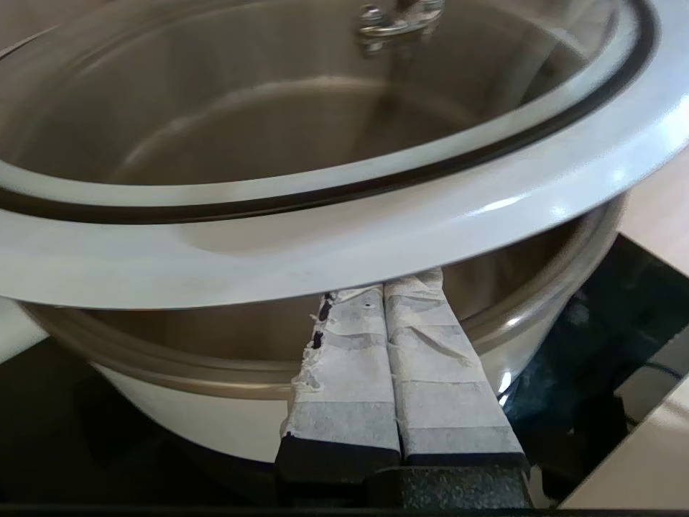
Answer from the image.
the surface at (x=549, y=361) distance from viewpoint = 280 mm.
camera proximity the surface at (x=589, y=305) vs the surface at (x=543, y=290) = The surface at (x=543, y=290).
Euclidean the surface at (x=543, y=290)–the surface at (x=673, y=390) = 156 mm.
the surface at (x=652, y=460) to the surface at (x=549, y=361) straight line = 69 mm.
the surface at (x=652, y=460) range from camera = 242 mm.
